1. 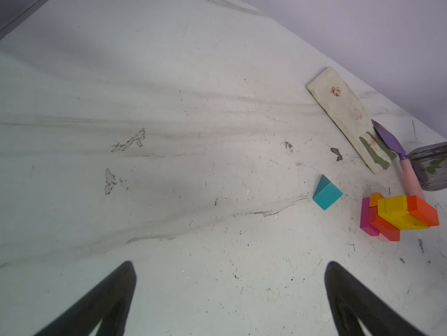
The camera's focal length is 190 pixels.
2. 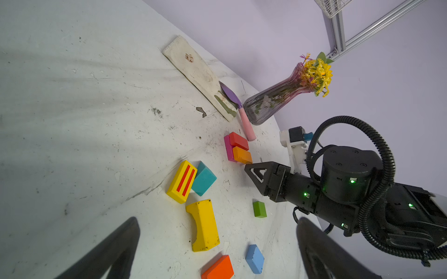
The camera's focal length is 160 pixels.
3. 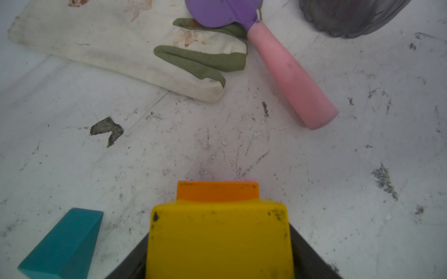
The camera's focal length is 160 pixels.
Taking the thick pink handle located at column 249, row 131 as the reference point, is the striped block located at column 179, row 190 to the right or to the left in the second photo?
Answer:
Left.
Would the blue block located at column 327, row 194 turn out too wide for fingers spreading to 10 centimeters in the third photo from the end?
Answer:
No.
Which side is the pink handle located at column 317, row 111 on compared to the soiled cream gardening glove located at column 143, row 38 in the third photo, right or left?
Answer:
Right.
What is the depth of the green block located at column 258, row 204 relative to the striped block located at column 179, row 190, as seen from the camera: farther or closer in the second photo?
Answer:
Farther.
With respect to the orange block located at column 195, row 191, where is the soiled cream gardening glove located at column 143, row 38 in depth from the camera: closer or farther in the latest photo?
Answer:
Farther.
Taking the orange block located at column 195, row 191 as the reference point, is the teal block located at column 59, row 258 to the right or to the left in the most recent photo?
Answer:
Left.
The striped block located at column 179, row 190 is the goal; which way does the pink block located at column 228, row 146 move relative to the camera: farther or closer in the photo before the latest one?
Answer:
Closer.
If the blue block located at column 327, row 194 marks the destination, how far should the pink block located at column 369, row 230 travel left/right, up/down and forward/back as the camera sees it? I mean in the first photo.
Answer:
Left 8.6 centimeters; up 6.3 centimeters; back 1.9 centimeters.
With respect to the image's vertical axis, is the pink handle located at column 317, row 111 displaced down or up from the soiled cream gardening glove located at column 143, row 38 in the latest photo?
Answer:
Down.
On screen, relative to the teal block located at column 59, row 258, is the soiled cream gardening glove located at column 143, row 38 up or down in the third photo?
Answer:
Up.
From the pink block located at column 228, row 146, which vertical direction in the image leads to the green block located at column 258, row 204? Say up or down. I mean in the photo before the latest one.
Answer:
Down.
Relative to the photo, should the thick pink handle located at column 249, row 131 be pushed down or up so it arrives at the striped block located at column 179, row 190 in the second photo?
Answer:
Down.
